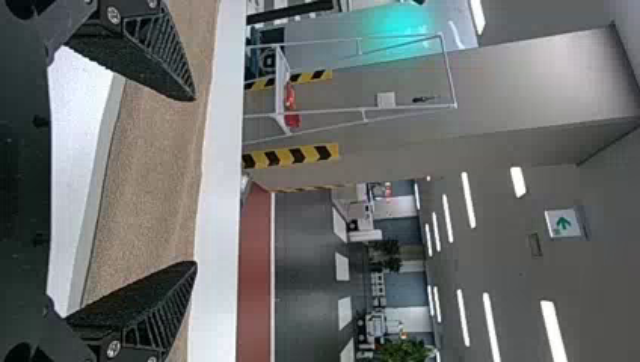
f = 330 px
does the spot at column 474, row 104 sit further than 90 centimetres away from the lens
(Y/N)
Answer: Y
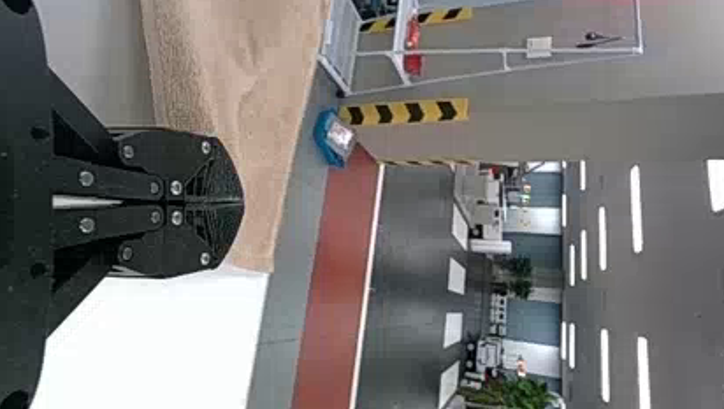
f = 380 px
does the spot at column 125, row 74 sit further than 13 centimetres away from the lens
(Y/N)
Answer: Y
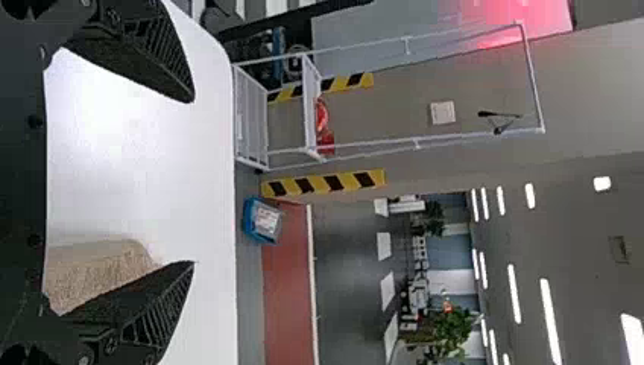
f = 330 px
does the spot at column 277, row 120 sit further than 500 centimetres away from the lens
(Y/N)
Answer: N
